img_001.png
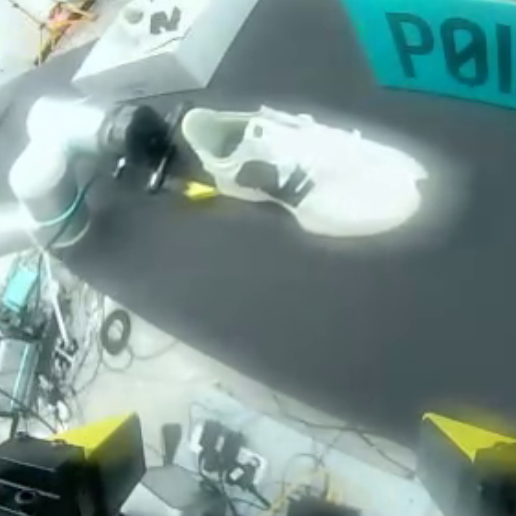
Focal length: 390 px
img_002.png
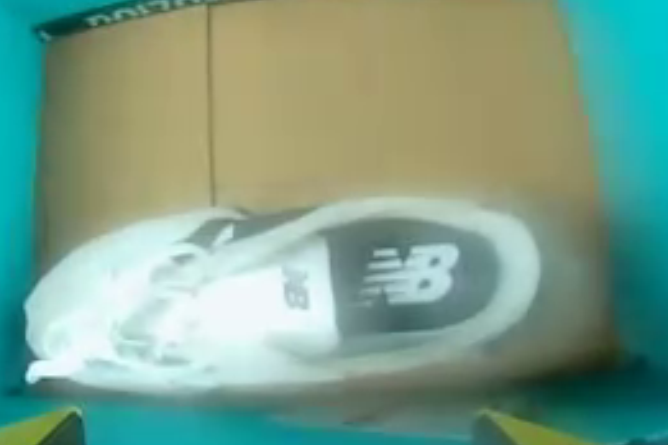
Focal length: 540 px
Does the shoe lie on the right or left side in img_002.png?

left

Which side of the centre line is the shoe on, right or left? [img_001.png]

right

